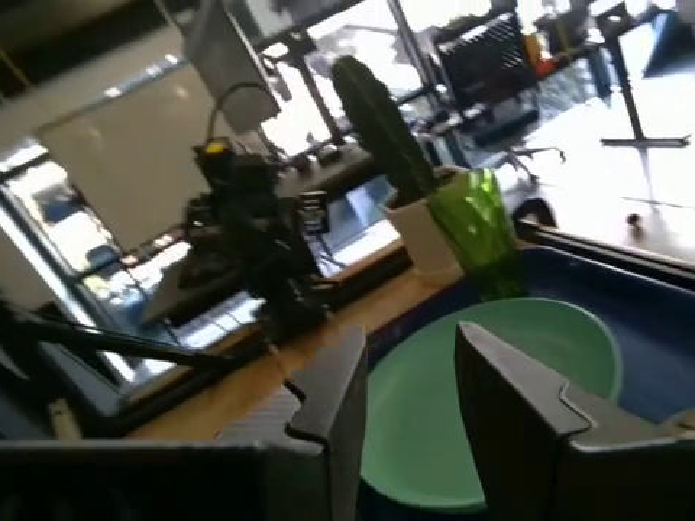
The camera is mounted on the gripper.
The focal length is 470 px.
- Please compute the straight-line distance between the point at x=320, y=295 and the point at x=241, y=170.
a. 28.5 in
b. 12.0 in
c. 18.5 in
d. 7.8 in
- b. 12.0 in
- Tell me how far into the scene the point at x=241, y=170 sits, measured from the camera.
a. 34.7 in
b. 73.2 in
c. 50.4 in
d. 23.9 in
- d. 23.9 in
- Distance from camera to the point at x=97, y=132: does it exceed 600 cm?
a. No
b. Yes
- a. No
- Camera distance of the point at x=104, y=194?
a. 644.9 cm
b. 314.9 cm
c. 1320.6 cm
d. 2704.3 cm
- b. 314.9 cm
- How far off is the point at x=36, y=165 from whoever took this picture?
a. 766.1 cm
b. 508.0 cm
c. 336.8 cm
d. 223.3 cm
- c. 336.8 cm
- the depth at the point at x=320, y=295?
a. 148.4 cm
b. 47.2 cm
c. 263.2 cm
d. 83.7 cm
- d. 83.7 cm
